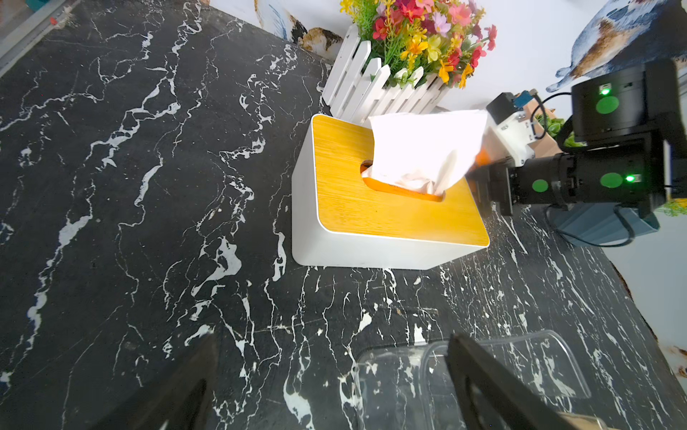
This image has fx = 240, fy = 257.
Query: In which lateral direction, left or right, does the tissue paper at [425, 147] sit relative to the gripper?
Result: right
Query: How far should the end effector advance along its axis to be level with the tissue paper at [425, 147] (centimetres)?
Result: 17.1 cm
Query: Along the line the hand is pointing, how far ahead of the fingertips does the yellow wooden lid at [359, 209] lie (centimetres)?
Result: 12.8 cm
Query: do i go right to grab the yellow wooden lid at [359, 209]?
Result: yes
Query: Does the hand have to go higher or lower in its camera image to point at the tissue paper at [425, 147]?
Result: up
